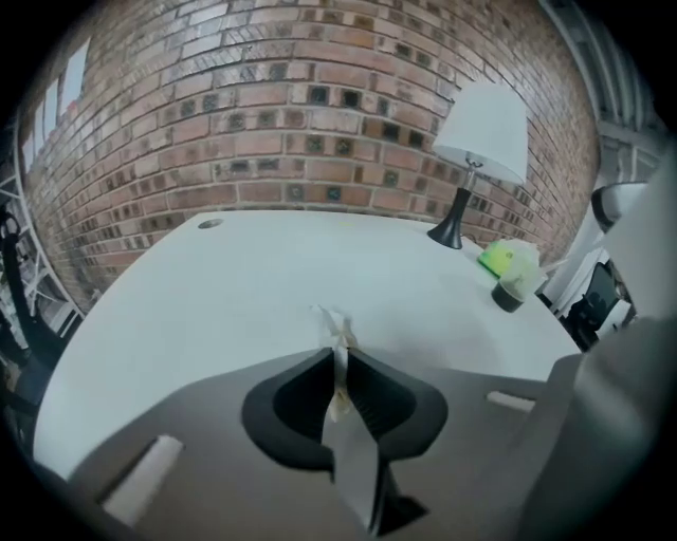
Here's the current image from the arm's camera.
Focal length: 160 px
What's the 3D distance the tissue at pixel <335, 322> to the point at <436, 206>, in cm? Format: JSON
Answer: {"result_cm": 50.9}
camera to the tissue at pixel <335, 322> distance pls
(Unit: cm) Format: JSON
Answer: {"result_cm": 14.3}
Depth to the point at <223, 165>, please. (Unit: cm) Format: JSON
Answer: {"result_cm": 29.6}
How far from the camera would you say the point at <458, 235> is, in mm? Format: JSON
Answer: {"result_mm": 321}
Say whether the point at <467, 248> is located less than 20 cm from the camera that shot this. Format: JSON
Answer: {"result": false}
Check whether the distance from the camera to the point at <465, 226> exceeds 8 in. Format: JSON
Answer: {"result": true}
